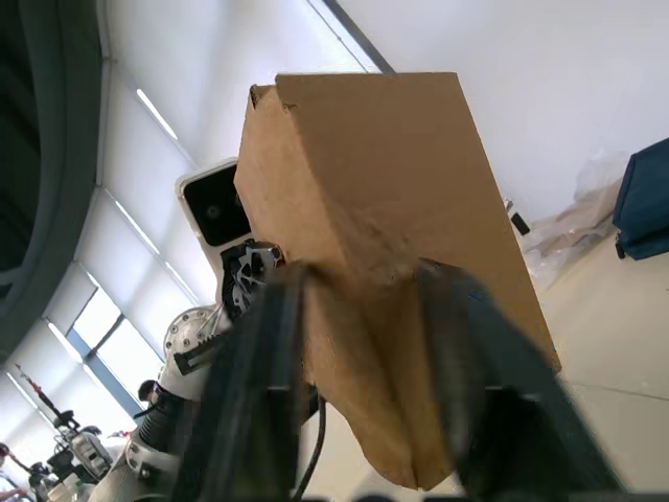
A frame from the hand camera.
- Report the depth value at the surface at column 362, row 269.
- 95 mm
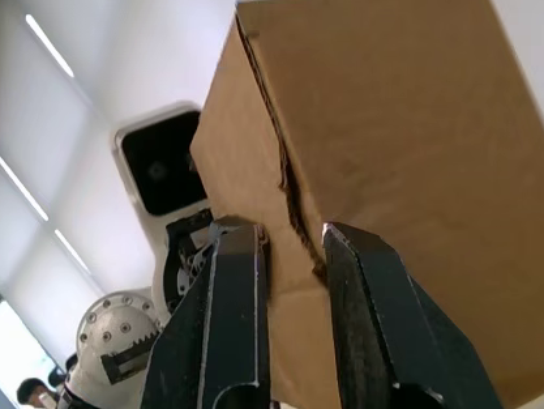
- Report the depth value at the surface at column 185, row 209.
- 222 mm
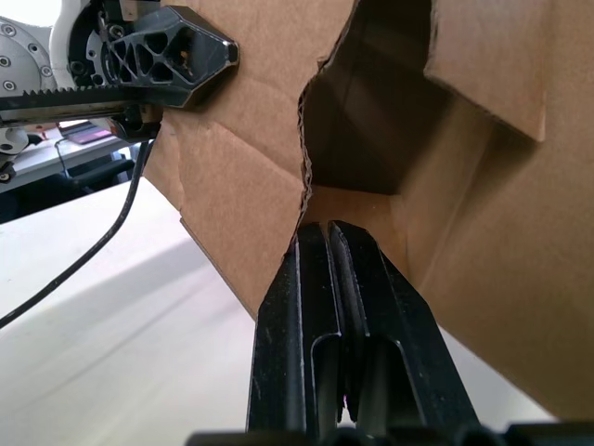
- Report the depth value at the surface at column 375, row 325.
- 60 mm
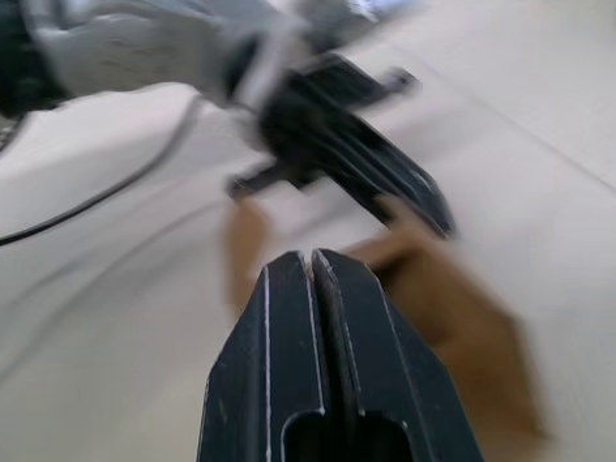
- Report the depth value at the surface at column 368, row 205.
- 235 mm
